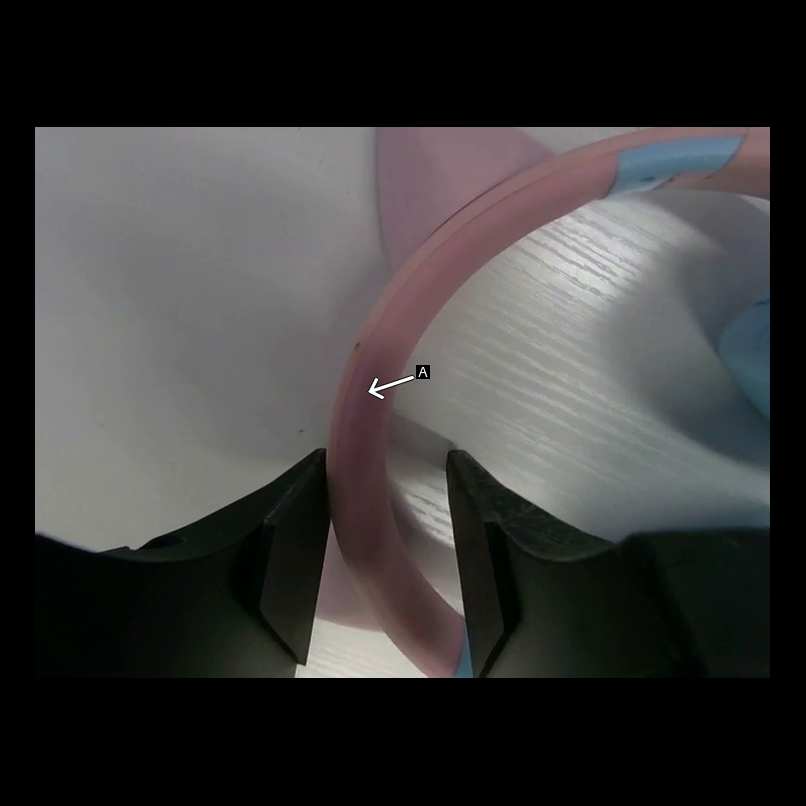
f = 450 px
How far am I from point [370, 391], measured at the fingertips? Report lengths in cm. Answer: 3.2
